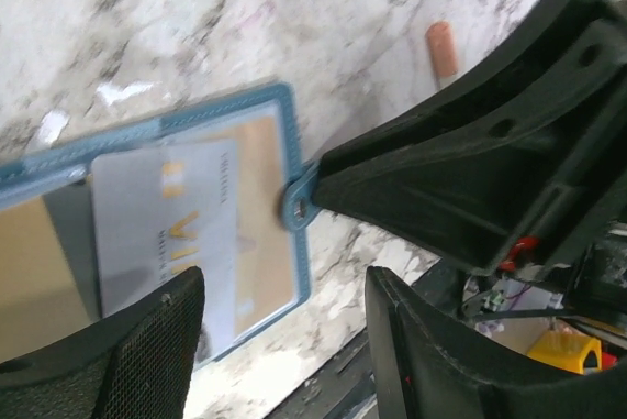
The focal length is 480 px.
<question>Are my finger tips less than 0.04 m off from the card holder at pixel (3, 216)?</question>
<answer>No</answer>
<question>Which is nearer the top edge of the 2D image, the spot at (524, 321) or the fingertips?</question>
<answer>The fingertips</answer>
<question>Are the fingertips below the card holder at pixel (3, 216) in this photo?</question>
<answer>Yes</answer>
